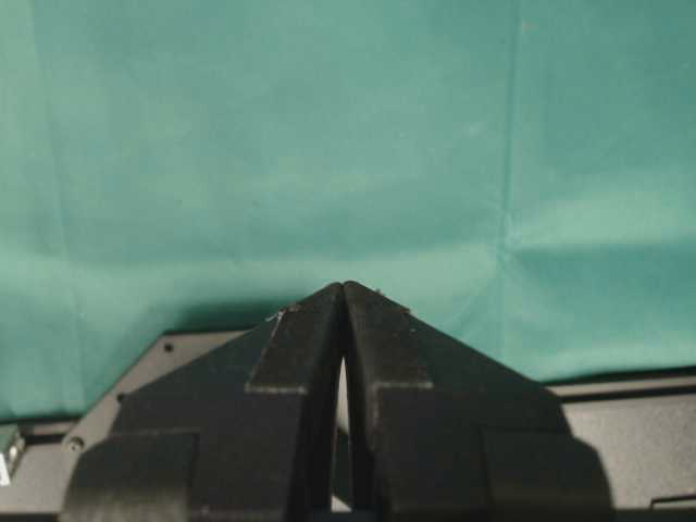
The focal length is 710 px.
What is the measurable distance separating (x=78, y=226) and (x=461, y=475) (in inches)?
10.66

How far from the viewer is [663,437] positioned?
0.36 metres

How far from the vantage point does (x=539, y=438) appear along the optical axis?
7.5cm

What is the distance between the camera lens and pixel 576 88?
30.7 centimetres

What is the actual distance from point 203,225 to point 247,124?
4.8cm

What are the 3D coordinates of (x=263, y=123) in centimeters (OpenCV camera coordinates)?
(-3.4, -6.3, 30.0)

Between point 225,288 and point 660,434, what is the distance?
0.749ft

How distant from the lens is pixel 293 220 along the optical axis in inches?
12.36

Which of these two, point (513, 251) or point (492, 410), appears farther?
point (513, 251)

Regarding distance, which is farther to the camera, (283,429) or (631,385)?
(631,385)

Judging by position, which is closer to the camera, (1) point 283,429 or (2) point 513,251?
(1) point 283,429

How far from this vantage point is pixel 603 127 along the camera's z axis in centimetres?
31.3

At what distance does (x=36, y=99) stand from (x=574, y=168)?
233mm

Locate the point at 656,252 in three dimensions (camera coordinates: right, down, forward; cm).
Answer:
(14.8, -0.9, 33.6)

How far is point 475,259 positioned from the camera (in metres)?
0.33

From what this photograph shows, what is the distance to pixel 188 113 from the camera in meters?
0.29

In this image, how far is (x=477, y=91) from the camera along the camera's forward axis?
305mm

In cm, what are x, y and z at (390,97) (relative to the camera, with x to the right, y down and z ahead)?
(2.0, -7.4, 30.2)

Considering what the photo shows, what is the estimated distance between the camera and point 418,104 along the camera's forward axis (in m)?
0.30

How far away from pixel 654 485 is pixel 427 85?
0.774 ft

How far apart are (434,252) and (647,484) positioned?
0.557 feet
